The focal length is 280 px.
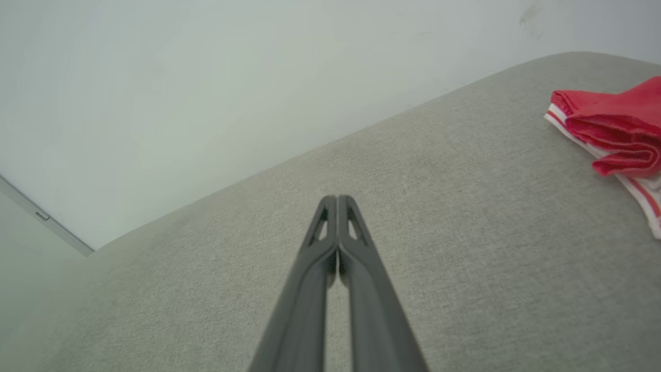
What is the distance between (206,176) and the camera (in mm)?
769

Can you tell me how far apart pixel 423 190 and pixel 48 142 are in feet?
3.223

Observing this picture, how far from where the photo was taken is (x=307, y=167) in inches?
17.44

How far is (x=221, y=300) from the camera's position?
276 mm

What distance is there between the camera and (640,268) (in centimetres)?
14.9

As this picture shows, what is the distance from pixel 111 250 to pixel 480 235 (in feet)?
2.254

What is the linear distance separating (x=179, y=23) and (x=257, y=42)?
161 millimetres

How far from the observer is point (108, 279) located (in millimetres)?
443

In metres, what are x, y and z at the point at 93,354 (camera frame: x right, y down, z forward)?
(-0.266, 0.189, 0.303)

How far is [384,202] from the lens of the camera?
0.281m

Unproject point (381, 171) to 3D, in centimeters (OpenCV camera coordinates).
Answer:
(6.1, -1.7, 32.9)

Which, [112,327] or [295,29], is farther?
[295,29]

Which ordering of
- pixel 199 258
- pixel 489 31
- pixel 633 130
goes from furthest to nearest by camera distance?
pixel 489 31 → pixel 199 258 → pixel 633 130

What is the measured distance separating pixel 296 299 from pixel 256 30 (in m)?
0.627

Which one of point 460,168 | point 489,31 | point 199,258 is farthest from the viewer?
point 489,31

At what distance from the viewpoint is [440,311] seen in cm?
18.1

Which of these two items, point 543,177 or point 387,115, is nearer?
point 543,177

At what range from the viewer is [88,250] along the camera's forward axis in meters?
0.975

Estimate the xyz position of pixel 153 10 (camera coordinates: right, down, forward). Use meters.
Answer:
(-0.358, -0.355, 0.557)

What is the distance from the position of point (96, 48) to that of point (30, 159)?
0.441 meters

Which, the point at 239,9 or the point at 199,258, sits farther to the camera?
the point at 239,9

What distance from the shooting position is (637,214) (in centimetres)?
17.1

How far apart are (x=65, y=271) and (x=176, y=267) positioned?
0.857m
